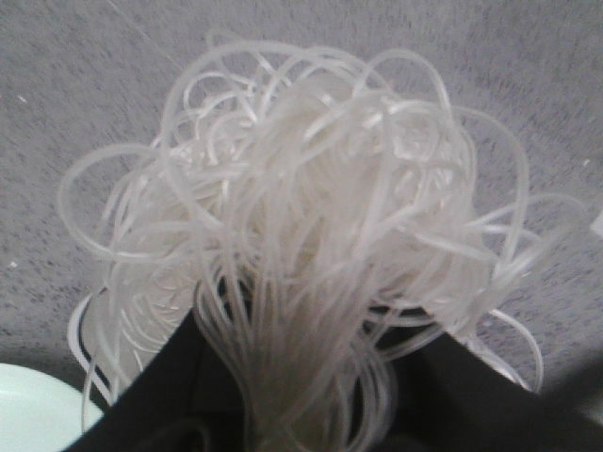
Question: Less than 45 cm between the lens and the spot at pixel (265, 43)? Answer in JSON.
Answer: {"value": true}

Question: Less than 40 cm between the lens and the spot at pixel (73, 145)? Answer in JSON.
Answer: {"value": true}

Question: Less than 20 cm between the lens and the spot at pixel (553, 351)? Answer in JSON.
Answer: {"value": false}

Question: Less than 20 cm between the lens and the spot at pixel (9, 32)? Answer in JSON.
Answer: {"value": false}

